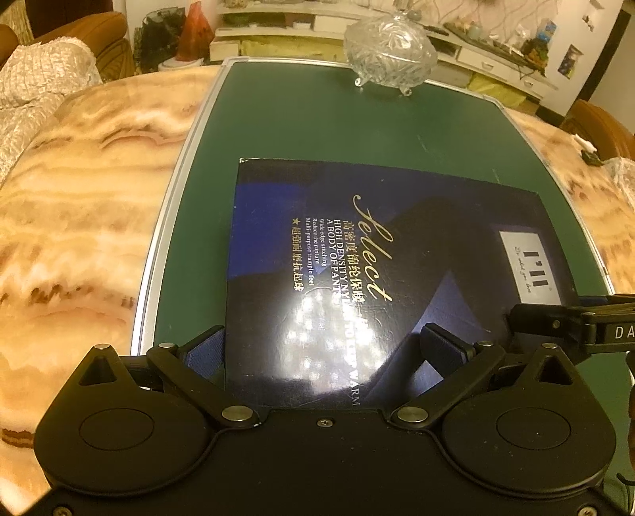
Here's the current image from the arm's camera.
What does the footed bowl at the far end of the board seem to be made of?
Clear glass or crystal

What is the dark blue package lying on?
A green board with a light-coloured rim

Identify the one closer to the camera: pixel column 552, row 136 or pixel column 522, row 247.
That would be pixel column 522, row 247.

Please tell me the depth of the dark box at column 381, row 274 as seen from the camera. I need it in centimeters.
It's roughly 15.3 centimeters from the lens.

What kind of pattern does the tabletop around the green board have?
Swirly, marble-like bands

